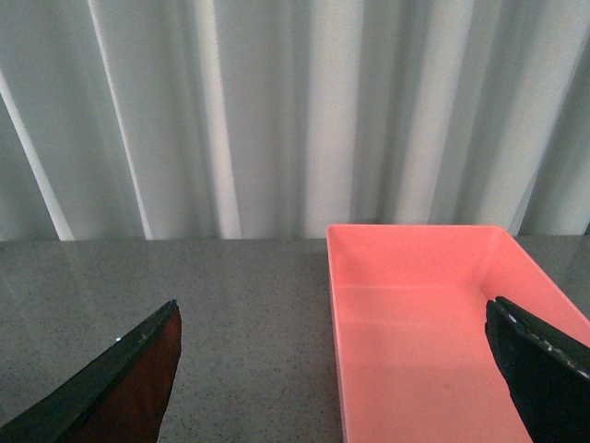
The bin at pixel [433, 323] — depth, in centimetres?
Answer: 48.3
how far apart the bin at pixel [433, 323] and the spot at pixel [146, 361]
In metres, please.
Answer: 0.468
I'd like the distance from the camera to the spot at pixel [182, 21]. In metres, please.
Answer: 0.528
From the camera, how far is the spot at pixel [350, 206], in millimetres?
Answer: 654
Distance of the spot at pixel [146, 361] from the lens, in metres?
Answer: 0.080
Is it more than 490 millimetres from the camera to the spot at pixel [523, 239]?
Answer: yes
